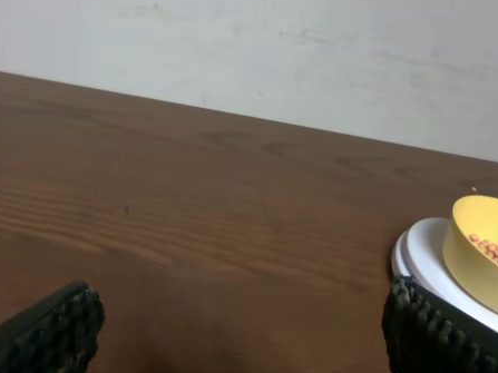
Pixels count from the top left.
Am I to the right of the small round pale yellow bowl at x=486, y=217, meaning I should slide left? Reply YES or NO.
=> NO.
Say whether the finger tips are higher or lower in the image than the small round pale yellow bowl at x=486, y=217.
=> Lower.
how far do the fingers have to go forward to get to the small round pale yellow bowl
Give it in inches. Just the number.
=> 8.7
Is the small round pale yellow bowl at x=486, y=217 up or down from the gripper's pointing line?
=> down
